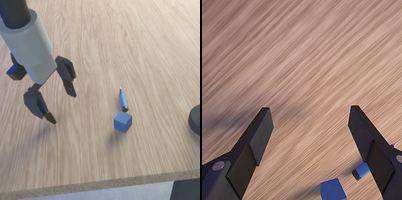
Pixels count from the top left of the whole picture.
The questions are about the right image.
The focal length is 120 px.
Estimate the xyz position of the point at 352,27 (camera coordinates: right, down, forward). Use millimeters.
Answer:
(45, -65, 103)

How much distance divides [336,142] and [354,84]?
3.13 inches

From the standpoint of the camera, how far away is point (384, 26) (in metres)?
0.107

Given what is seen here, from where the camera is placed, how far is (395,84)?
13.7 centimetres

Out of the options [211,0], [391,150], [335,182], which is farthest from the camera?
[335,182]

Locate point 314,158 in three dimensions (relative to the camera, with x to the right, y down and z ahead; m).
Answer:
(0.017, 0.079, 0.159)

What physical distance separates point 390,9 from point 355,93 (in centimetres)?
8.3

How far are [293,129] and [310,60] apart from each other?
2.92 inches

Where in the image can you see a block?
(332,190)

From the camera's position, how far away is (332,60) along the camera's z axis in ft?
0.365

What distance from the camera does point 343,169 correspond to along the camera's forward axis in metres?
0.181

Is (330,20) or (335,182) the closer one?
(330,20)

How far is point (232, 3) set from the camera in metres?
0.085

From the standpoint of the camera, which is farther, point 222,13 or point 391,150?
point 222,13

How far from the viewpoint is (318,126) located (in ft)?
0.455

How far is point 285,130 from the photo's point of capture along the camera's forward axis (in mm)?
132

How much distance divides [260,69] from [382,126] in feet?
0.566

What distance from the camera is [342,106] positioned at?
13.4 cm
